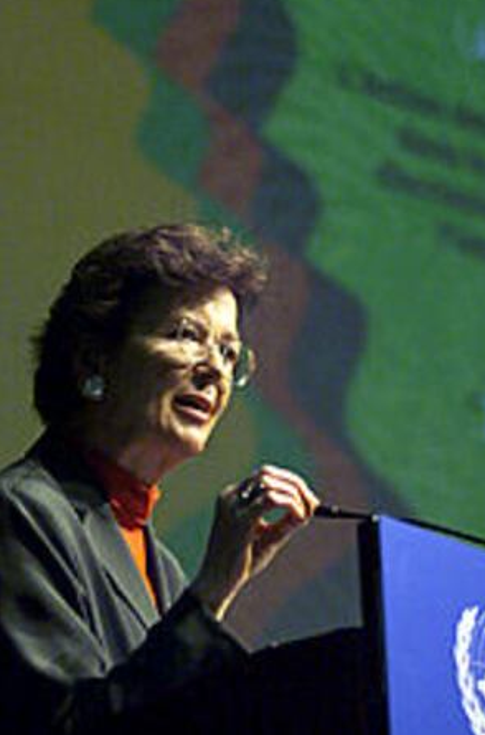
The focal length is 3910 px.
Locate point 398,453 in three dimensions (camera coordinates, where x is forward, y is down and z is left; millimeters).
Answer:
(6100, 134, -243)

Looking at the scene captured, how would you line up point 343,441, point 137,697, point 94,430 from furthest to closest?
point 343,441
point 94,430
point 137,697

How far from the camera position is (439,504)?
20.1 feet

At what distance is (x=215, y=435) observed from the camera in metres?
5.78

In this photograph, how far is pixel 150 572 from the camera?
13.4 feet

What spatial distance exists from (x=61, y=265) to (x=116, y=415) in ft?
5.24

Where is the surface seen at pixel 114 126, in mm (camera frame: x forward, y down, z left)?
(5820, -359, 191)

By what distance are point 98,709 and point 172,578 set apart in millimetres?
911

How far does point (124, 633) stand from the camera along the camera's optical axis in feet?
12.1

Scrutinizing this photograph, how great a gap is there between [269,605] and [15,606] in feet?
7.50

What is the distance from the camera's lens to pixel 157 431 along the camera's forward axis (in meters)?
3.96

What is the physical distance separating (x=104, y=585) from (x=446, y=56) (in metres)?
2.92

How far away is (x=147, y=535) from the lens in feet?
13.5

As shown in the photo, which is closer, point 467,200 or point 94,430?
point 94,430

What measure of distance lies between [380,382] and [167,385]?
2178 mm

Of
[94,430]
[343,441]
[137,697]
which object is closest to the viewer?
[137,697]

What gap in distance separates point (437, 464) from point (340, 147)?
0.53 metres

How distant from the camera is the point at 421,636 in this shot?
127 inches

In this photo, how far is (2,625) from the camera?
3.45m

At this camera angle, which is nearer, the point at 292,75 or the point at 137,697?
the point at 137,697

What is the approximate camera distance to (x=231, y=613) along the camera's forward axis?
18.5ft

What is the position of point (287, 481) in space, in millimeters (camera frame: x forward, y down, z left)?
(3442, 100, -40)

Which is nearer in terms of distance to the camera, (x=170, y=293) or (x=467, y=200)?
(x=170, y=293)
